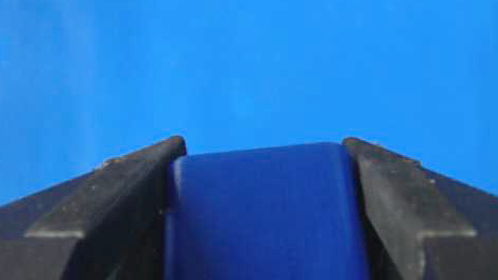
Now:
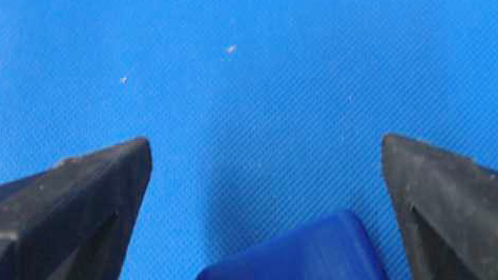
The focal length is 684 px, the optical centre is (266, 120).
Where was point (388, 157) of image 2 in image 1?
on the gripper
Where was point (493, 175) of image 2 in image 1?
on the gripper
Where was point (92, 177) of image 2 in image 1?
on the gripper
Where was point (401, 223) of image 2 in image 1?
on the gripper
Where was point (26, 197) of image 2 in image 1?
on the gripper
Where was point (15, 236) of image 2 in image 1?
on the gripper
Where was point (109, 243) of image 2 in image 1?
on the gripper
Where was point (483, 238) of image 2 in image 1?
on the gripper
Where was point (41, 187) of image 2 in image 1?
on the gripper
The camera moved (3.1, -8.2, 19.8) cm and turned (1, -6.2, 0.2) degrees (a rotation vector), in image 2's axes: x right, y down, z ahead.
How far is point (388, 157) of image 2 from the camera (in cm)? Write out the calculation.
Same point in image 1: it moves with the camera, so can't triangulate
Estimated depth ~ 14.5 cm
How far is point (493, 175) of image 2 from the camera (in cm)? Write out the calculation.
Same point in image 1: it moves with the camera, so can't triangulate
Estimated depth ~ 11.9 cm
